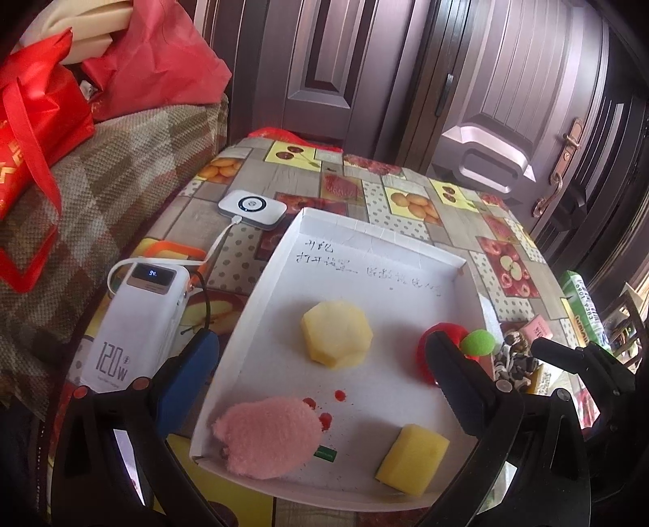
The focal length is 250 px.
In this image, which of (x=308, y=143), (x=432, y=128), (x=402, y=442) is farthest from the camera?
(x=308, y=143)

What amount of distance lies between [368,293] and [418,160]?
1.913 ft

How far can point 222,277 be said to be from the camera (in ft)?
0.904

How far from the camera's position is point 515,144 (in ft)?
2.177

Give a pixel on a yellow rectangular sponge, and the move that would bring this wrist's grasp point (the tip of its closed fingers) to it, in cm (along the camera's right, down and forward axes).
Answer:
[413, 459], offset (7.3, 11.9, 1.3)

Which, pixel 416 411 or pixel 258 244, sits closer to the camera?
pixel 416 411

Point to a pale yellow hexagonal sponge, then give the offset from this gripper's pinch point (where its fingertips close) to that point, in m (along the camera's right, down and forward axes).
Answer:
(336,334), offset (0.014, 0.027, 0.089)

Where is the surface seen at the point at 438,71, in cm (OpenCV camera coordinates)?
(32.4, -53.2, 47.6)

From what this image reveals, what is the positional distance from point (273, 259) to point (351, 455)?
20.4cm

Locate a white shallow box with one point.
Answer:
(259, 283)

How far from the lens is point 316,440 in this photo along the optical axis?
14.8cm

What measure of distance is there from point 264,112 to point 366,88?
35.3 centimetres

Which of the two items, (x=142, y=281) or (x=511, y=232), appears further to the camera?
(x=511, y=232)

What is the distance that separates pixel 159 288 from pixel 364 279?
23.2 cm

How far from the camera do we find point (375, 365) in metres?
0.230

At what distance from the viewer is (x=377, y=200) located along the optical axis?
0.458 m

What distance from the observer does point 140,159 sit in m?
0.330

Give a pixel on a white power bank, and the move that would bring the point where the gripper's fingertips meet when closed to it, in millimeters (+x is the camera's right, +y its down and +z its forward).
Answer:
(140,324), offset (-156, 16, 40)

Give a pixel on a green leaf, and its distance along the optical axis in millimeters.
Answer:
(479, 343), 202 millimeters

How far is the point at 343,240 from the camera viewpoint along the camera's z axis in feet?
1.111

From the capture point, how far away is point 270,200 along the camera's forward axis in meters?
0.366

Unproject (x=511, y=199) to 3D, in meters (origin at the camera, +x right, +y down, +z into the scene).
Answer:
(0.827, -0.285, 0.825)

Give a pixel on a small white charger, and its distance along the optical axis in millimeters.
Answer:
[252, 208], 344 millimeters
